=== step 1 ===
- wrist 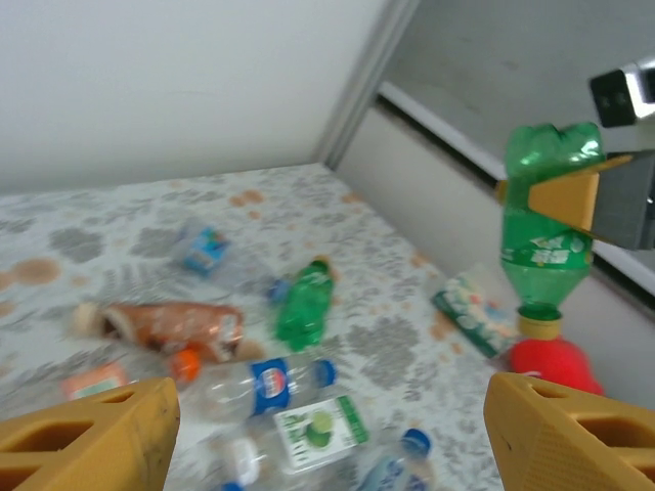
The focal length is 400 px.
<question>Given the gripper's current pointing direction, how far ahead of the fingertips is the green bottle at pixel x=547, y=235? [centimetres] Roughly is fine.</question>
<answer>18 centimeters in the pointing direction.</answer>
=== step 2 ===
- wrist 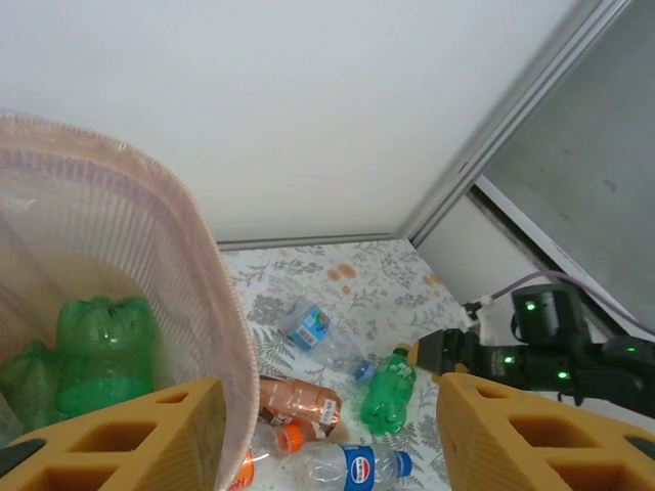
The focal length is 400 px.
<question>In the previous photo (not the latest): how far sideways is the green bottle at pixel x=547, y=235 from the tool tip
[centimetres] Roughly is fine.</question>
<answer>My estimate is 15 centimeters right.</answer>
